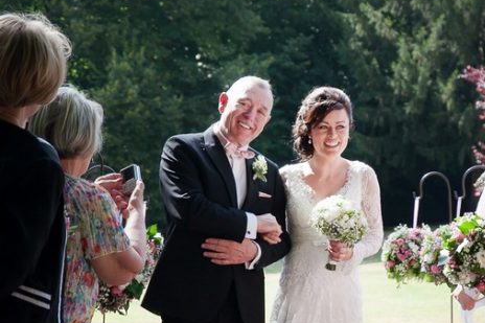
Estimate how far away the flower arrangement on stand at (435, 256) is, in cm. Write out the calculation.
Opposite edges: (436, 228), (436, 284)
Real span ≈ 34.6 cm
Span in pixels = 284 - 228 = 56 px
Focal length ≈ 1180 px
Depth = focal length × real span / span in pixels = 1180 × 34.6 / 56 = 729.1 cm
